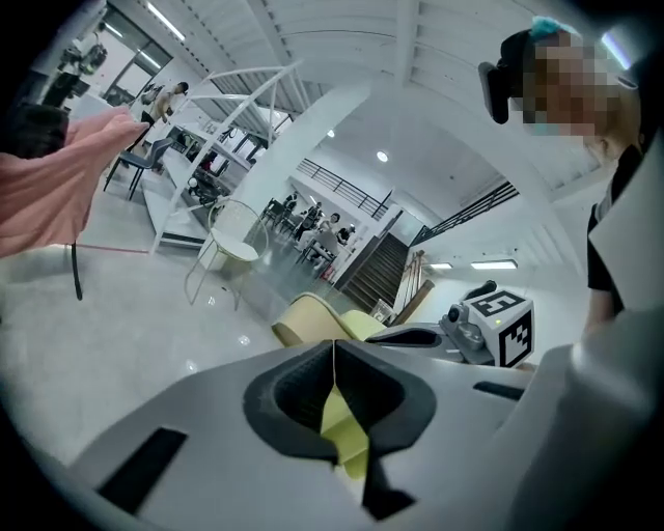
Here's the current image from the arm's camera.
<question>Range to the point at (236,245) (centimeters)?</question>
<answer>About 110.6 cm.</answer>
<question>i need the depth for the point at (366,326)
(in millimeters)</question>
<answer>About 653 mm.</answer>
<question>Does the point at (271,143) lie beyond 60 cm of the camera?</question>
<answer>Yep.</answer>
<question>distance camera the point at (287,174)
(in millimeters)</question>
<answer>About 1386 mm.</answer>
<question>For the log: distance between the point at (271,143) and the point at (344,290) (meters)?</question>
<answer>About 2.702 m.</answer>
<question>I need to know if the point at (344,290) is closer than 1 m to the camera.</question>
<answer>Nope.</answer>
